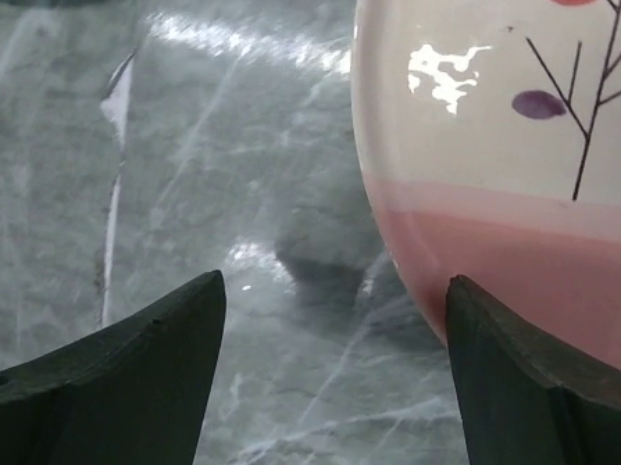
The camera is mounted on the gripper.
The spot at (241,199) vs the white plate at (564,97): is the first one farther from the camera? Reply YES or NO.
YES
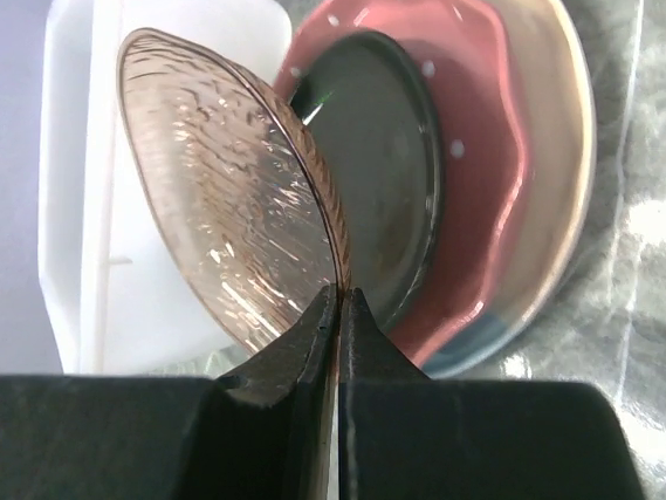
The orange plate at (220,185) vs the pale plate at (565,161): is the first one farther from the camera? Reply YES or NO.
YES
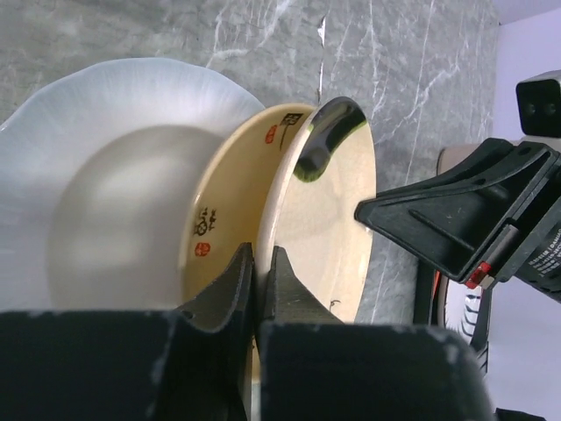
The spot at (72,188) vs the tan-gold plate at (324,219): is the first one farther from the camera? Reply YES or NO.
NO
